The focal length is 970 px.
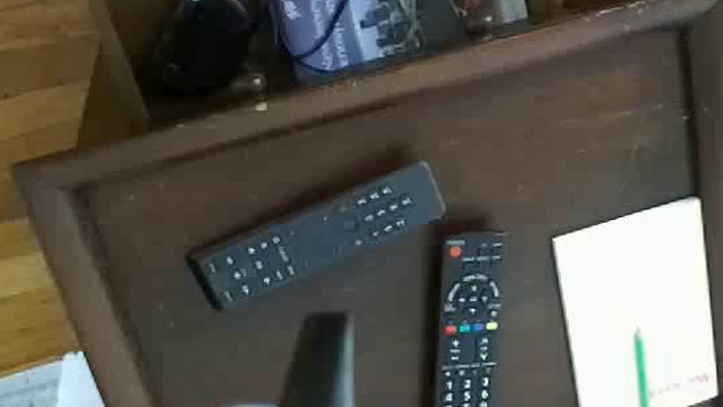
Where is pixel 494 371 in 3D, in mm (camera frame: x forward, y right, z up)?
(744, 103, -131)

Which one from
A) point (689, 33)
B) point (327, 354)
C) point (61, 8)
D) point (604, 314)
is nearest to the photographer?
point (327, 354)

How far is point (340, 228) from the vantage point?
680 millimetres

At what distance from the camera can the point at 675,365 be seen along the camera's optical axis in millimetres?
795

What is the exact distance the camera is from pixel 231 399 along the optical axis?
0.735 meters

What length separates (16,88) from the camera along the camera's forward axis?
1273mm

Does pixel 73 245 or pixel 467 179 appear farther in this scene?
pixel 467 179

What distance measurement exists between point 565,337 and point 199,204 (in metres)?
0.310

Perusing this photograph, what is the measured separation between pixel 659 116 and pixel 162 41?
39.9 centimetres

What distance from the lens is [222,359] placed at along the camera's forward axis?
0.721 meters

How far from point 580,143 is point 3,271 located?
90.6 cm

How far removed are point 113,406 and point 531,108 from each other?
1.201 feet

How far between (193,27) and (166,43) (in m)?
0.025

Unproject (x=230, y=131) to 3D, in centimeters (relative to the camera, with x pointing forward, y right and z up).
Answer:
(64.2, -8.5, 4.6)

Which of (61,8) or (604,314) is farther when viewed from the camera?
(61,8)

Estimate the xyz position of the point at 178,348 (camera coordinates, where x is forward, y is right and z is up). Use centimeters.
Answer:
(71.2, -13.2, -10.5)

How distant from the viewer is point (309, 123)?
2.182 ft

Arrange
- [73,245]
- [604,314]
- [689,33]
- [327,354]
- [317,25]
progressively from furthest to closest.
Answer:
1. [317,25]
2. [604,314]
3. [689,33]
4. [73,245]
5. [327,354]

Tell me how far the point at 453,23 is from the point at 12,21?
0.639 m

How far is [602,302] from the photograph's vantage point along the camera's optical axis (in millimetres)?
767

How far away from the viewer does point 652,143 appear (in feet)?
2.409

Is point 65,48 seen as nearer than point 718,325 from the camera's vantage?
No

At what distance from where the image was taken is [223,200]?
26.84 inches
